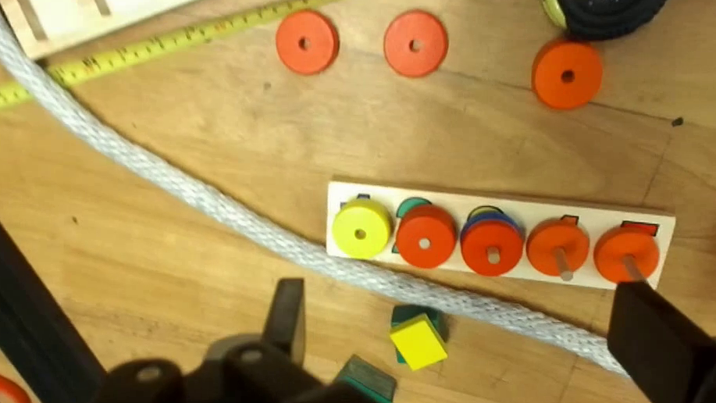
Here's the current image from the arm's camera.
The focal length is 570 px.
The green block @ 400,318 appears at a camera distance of 15.5 inches.
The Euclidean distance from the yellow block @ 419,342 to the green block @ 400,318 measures 0.9 inches.
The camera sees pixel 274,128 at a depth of 14.9 inches.
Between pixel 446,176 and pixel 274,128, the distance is 4.6 inches.
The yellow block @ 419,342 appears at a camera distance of 15.0 inches.
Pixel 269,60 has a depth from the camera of 14.3 inches.
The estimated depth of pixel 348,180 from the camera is 15.0 inches.
